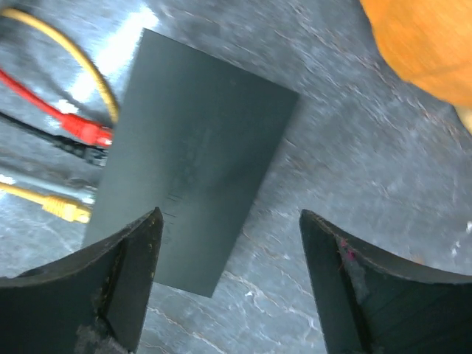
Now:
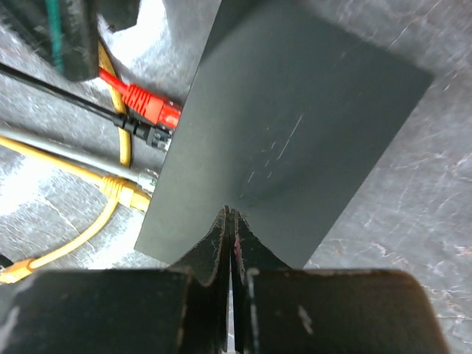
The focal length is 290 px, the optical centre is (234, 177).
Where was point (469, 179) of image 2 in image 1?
[397, 201]
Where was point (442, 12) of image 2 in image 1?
[367, 84]
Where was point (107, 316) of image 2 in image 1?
on the gripper
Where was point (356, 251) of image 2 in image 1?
hidden
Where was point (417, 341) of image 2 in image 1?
on the gripper
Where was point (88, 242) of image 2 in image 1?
hidden
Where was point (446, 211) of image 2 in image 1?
[383, 225]
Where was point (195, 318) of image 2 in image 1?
on the gripper
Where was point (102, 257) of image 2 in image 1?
hidden
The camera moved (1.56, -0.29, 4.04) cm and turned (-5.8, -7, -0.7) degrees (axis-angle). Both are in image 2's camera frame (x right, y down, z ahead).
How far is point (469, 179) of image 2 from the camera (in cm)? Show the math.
Match in image 1: (397, 201)
Lens distortion: small
Without the rotation = (397, 201) rotated by (5.8, 7, 0.7) degrees = (446, 175)
Disparity in x = 446 - 469 = -23 px
Pixels from centre = 446 - 234 = 212 px
Depth = (focal length · move right - pixels from centre · move ahead) / disparity = (290 · 1.56 - 212 · 4.04) / (-23) = (452.4 - 856.48) / (-23) = -404.08 / (-23) = 17.6 cm
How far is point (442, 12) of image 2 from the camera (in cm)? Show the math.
Match in image 1: (367, 84)
Lens distortion: small
Without the rotation = (367, 84) rotated by (5.8, 7, 0.7) degrees = (421, 45)
Disparity in y = 45 - 12 = 33 px
Pixels from centre = 45 - 177 = -132 px
Depth = (focal length · move down - pixels from centre · move ahead) / disparity = (290 · (-0.29) - (-132) · 4.04) / 33 = (-84.1 - (-533.28)) / 33 = 449.18 / 33 = 13.6 cm
